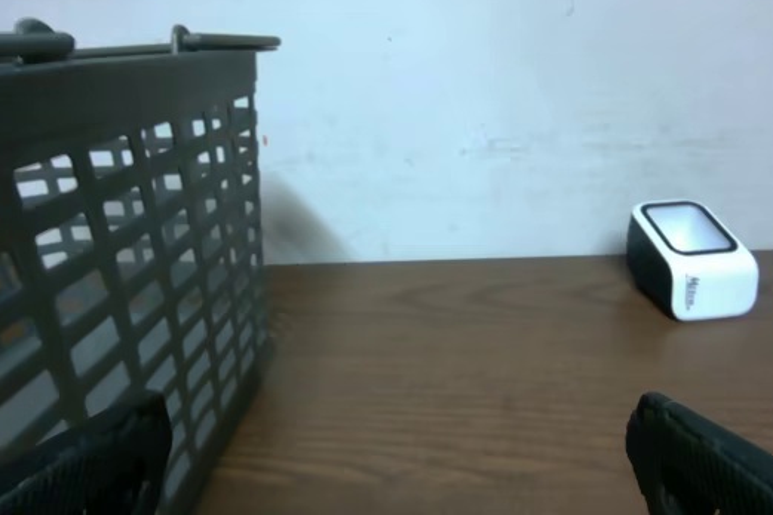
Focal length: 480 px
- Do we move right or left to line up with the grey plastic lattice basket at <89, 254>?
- I'm going with left.
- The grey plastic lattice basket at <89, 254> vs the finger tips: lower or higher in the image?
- The grey plastic lattice basket at <89, 254> is higher in the image.
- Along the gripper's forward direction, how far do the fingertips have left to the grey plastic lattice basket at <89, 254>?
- Looks like 99 millimetres.
